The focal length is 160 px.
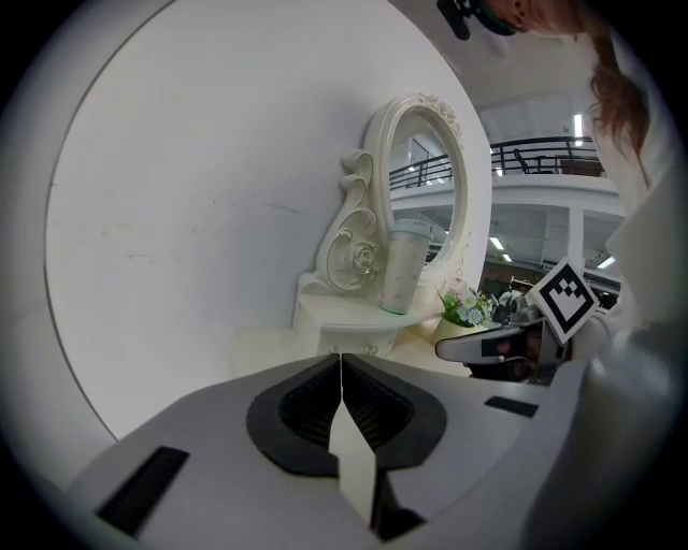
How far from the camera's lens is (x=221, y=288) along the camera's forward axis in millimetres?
268

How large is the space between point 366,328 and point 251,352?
19.7 centimetres

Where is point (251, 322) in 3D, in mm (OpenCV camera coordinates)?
(-187, 97, 307)

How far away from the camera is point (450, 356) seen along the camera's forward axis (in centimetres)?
15.8

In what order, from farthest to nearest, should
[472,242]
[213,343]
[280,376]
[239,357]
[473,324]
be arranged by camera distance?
[472,242]
[473,324]
[213,343]
[239,357]
[280,376]

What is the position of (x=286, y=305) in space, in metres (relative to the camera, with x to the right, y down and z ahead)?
(-0.118, 0.064, 0.338)

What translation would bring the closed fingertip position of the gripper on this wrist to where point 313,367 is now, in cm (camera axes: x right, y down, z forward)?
(-2.4, -0.1, -2.5)

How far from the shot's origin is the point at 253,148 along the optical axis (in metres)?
0.238

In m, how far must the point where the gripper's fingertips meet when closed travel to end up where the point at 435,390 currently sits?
0.063

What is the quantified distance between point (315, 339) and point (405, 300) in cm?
19.2

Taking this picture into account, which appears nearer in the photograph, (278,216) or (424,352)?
(278,216)

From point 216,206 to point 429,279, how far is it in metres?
0.597

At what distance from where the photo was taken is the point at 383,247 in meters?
0.371

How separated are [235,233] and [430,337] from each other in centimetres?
53.9

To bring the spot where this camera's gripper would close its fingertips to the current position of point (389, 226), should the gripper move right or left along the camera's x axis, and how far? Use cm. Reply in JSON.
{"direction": "right", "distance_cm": 10.4}

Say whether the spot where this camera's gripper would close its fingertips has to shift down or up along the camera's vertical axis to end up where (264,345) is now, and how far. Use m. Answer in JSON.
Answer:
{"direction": "down", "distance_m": 0.074}

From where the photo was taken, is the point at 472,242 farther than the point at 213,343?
Yes

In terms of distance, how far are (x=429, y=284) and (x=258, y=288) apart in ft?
1.656

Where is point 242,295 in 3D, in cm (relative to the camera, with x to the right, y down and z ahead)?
(-19.3, 3.9, 29.0)

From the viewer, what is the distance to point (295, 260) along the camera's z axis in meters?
0.329

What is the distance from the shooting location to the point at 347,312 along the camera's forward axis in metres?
0.284

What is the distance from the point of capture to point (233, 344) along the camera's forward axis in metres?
0.248

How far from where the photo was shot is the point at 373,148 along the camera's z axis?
310mm

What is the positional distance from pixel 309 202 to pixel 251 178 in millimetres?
123

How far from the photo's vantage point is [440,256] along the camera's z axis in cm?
57.1

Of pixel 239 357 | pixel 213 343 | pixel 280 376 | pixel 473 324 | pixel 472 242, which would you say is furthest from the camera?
pixel 472 242

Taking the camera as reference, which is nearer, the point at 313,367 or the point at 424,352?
the point at 313,367
